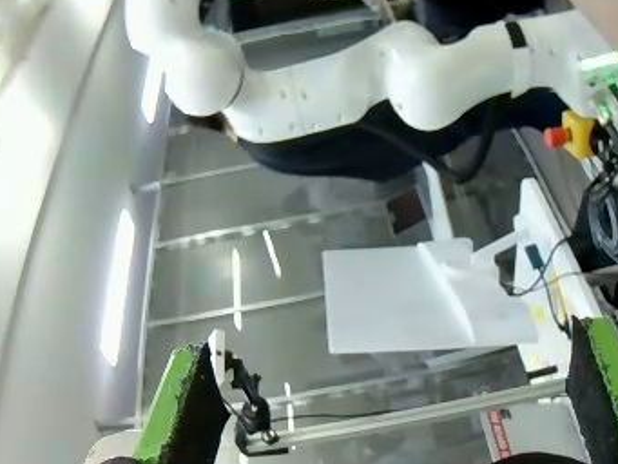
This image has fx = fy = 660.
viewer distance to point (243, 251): 4.67 m
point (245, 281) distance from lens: 4.47 m
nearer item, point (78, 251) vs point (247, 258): Point (78, 251)
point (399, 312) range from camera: 1.31 m
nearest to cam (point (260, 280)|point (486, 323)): Point (486, 323)
